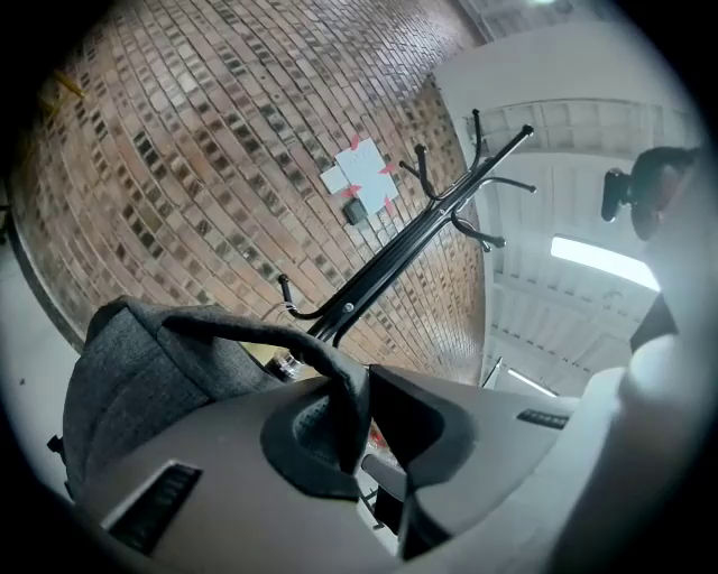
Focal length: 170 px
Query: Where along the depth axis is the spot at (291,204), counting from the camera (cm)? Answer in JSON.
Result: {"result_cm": 56.2}
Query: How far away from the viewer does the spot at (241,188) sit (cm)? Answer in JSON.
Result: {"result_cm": 45.8}
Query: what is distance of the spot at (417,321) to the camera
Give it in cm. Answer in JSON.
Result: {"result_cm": 118.8}
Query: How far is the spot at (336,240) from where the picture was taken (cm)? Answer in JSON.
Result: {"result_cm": 69.7}
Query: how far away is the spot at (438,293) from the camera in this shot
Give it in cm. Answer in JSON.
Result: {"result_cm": 122.3}
